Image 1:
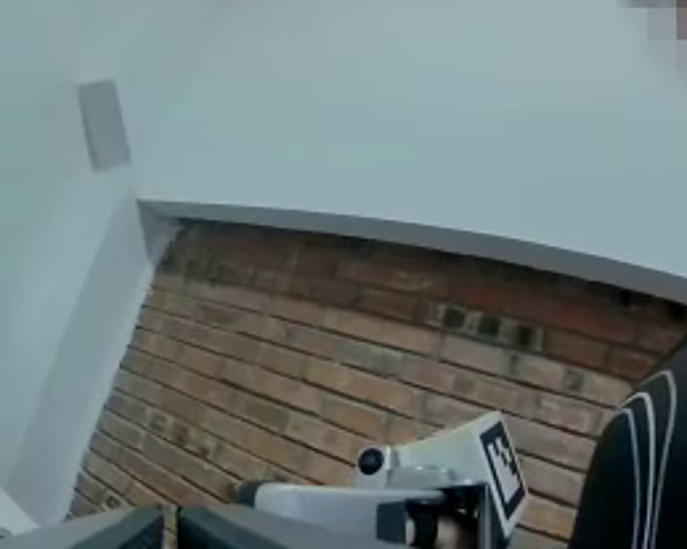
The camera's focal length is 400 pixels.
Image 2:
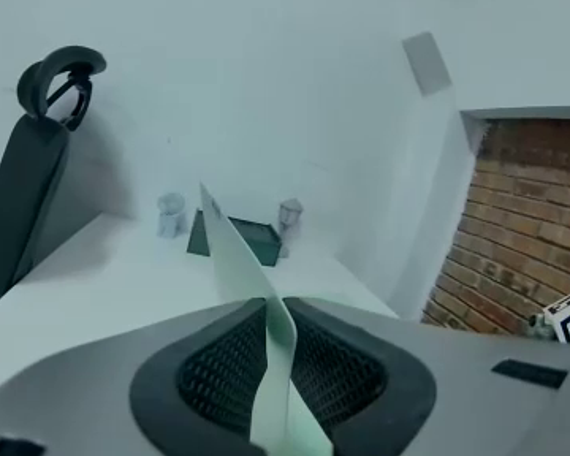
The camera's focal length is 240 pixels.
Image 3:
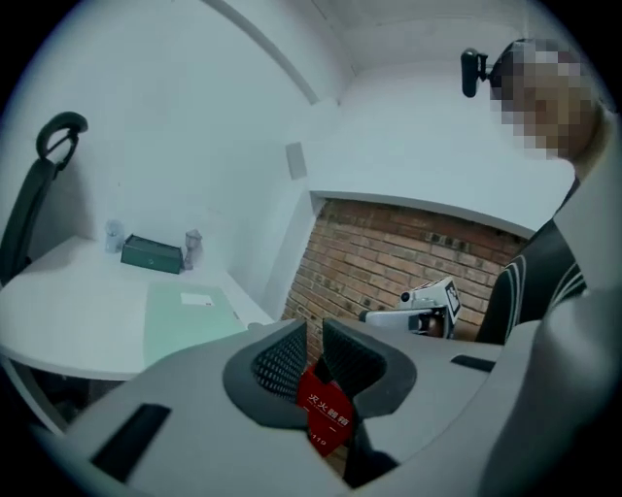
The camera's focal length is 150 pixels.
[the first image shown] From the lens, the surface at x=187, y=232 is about 40.3 inches away.
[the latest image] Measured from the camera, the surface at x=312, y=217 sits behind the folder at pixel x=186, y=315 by 28.0 inches.
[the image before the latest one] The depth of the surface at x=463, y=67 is 25.3 inches.
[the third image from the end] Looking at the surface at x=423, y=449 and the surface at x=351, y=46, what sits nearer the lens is the surface at x=423, y=449.
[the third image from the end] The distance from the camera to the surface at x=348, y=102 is 34.3 inches.
